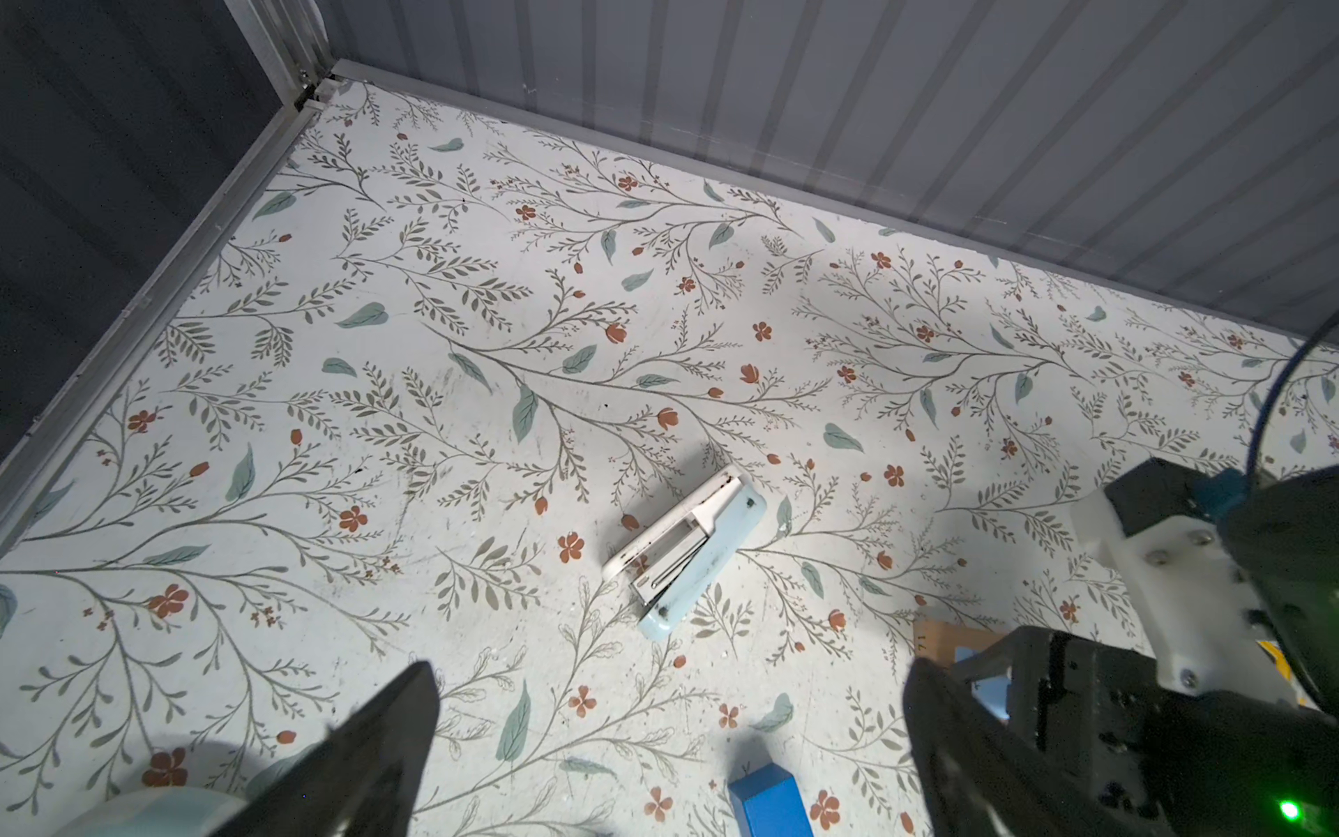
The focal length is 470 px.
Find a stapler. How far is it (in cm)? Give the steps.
Location: (681, 550)
Edges: (640, 596), (756, 493)
Size in the image = √((756 − 640)² + (596 − 493)²) = 155 px
True size ≈ 9.1 cm
Distance from the camera = focal length × true size ÷ size in the image = 470 × 9.1 ÷ 155 = 27.6 cm
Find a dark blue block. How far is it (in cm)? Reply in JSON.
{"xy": [764, 794], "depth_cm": 23.3}
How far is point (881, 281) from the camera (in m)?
0.419
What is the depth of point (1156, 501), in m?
0.205
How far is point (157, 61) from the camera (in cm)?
33.7
